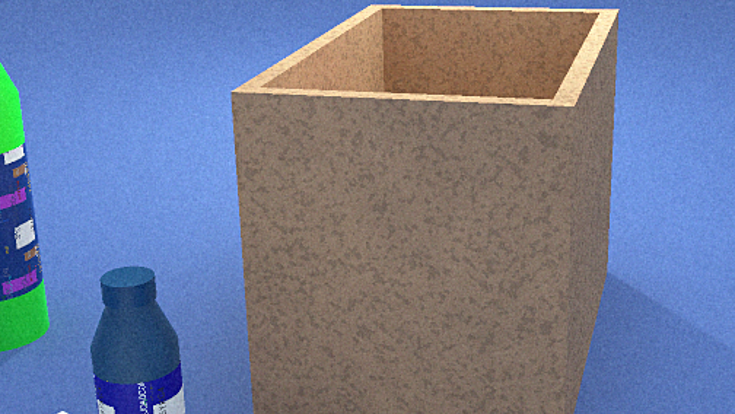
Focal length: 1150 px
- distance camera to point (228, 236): 1069 mm
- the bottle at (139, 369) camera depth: 633 mm
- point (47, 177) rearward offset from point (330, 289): 557 mm
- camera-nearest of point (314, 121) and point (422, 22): Point (314, 121)
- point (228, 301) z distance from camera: 931 mm
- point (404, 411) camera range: 715 mm
